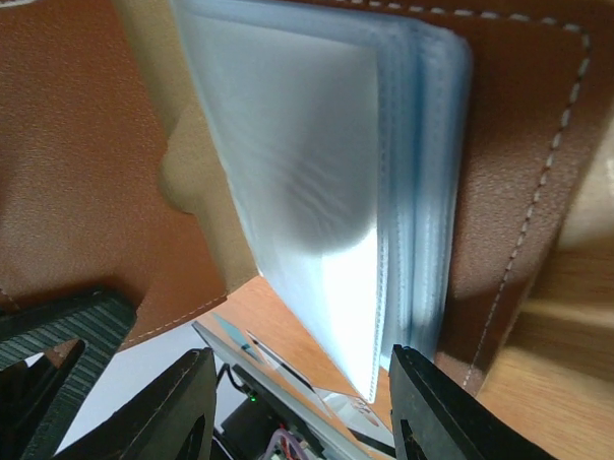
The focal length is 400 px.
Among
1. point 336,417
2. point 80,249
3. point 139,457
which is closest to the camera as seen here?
point 139,457

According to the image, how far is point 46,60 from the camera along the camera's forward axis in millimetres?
83

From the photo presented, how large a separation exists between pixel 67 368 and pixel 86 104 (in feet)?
0.258

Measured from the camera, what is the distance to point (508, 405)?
0.101 m

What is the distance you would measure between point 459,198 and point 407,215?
10mm

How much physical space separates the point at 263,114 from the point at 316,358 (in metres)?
0.163

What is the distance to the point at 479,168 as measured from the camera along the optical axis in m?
0.063

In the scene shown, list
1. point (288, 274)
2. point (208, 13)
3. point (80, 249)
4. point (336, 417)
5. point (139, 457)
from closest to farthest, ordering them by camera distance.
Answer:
point (139, 457) < point (208, 13) < point (80, 249) < point (288, 274) < point (336, 417)

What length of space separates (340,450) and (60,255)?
1.115 feet

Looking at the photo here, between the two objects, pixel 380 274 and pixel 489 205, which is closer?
pixel 489 205

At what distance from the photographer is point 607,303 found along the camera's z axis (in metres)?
0.061

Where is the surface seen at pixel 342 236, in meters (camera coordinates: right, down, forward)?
(0.008, 0.001, 0.094)

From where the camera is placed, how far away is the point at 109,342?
0.388ft

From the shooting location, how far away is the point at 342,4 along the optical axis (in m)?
0.062

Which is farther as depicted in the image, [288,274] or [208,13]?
[288,274]

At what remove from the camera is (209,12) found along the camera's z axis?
0.081m

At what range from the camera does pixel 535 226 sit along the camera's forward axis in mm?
62

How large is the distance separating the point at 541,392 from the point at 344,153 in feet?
0.222

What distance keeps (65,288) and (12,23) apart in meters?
0.066

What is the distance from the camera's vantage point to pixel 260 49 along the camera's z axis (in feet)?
0.252

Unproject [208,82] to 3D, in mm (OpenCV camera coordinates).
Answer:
(-24, -37, 98)

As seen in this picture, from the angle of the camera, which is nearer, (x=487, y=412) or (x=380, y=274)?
(x=487, y=412)

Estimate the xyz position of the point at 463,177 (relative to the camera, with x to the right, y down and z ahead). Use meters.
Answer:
(0.026, -0.009, 0.067)
